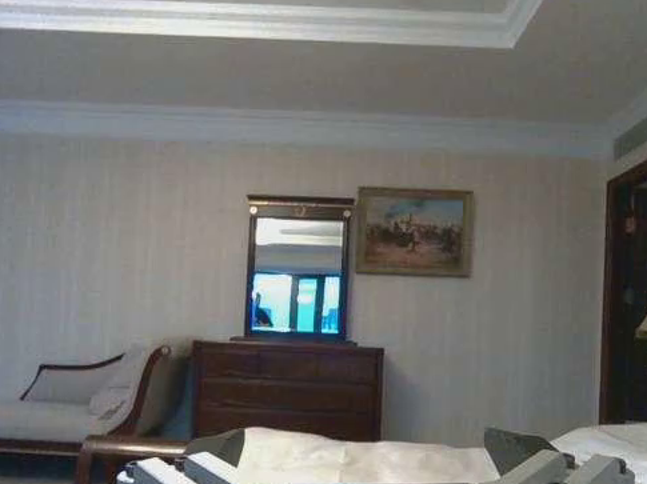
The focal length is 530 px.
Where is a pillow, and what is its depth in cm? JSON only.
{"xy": [123, 384], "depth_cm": 311.2}
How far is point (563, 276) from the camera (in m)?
3.66
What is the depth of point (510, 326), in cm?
364.8
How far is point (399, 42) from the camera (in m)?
2.70
